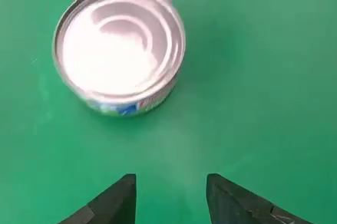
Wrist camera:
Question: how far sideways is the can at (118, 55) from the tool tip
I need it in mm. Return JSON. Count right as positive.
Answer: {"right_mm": -29}

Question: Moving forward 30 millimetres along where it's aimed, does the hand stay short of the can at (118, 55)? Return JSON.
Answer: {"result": true}

